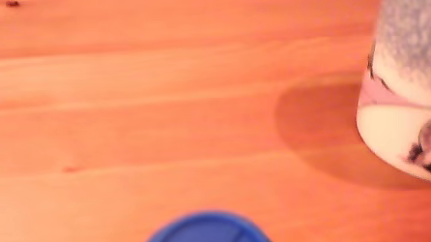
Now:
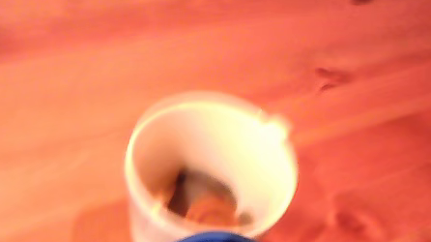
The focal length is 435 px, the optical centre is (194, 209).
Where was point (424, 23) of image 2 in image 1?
out of view
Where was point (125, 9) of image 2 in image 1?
out of view
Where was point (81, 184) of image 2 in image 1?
[289, 67]
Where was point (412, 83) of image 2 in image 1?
out of view
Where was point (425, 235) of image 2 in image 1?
out of view
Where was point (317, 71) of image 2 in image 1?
out of view
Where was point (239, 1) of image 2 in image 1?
out of view
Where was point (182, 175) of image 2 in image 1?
out of view
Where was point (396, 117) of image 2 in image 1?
out of view
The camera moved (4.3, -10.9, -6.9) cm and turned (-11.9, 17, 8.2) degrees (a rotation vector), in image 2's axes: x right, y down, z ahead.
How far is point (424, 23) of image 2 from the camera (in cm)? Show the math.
In image 1: out of view, so can't triangulate
Depth ~ 44.6 cm
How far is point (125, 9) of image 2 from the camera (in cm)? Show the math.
In image 1: out of view, so can't triangulate
Depth ~ 38.3 cm
